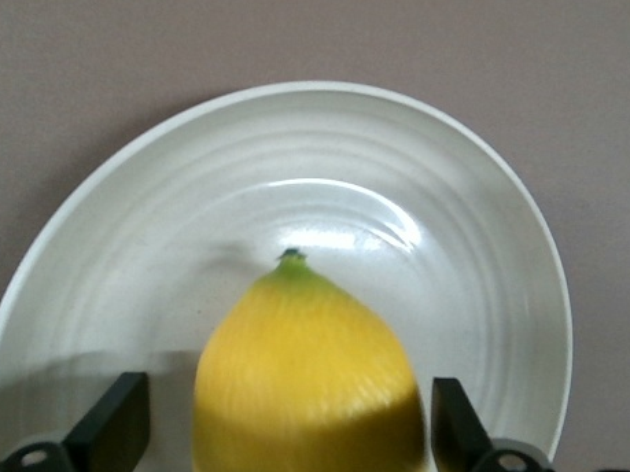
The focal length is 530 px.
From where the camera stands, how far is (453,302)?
0.196m

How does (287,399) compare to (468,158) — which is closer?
(287,399)

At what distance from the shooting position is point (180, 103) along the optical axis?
16.6 cm

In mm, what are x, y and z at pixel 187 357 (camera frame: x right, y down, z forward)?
(-39, 37, 167)

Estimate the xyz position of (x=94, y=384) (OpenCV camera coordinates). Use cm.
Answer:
(-6.3, 4.3, 15.6)

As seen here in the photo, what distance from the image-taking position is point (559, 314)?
199mm

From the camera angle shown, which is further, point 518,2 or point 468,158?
point 518,2

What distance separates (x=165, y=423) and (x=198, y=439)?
0.091 feet

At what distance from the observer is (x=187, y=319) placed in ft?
0.541

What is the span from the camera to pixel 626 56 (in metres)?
0.230

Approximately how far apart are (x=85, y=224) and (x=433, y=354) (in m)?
0.127

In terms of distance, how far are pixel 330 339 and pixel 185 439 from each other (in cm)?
6.5

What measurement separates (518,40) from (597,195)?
7.8 centimetres

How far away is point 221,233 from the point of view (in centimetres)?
16.5

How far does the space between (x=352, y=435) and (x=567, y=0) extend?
0.195 metres

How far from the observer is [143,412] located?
5.88 inches

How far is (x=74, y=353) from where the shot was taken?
15.1 centimetres

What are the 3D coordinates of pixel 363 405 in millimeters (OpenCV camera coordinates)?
(12, 42, 134)

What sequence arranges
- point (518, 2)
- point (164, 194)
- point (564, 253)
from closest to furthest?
point (164, 194) → point (518, 2) → point (564, 253)

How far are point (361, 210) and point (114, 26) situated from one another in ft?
0.314

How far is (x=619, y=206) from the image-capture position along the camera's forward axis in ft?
0.778

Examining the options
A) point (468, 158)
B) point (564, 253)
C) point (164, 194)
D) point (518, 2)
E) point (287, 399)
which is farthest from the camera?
point (564, 253)

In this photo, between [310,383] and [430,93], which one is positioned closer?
[310,383]
